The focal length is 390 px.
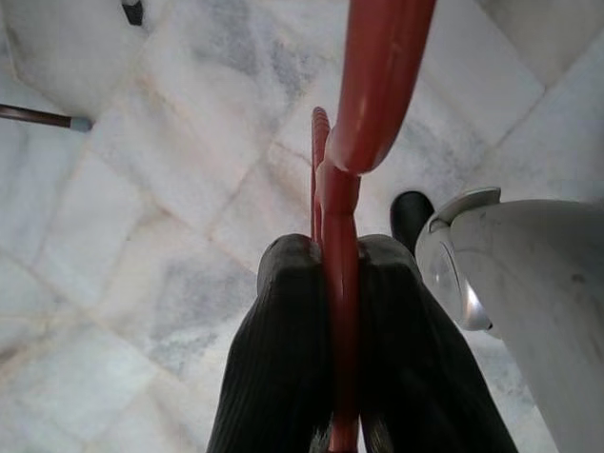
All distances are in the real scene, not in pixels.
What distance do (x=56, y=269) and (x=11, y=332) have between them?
16.6 cm

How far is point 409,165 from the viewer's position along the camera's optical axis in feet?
1.996

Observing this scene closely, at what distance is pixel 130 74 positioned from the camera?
657 mm

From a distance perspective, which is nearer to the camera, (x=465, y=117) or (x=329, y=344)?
(x=329, y=344)

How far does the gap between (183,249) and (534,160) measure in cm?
58.7

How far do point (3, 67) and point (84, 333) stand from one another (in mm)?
499

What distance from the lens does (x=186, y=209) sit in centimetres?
67.0

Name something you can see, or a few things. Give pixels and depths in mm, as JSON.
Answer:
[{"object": "marble floor", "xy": [141, 188], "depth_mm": 678}]

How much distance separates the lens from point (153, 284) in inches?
27.35

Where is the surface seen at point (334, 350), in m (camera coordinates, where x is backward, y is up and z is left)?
(-0.068, -0.022, -0.006)

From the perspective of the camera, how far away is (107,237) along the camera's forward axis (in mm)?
699

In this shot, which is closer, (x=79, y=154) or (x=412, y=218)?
(x=412, y=218)

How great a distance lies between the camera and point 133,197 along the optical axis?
2.237ft

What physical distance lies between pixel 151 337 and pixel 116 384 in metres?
0.123

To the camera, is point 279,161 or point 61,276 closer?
point 279,161

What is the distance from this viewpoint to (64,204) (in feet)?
2.313

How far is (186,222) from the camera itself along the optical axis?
2.206 feet

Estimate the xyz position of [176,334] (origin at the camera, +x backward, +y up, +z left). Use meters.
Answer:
(-0.699, -0.195, 0.225)
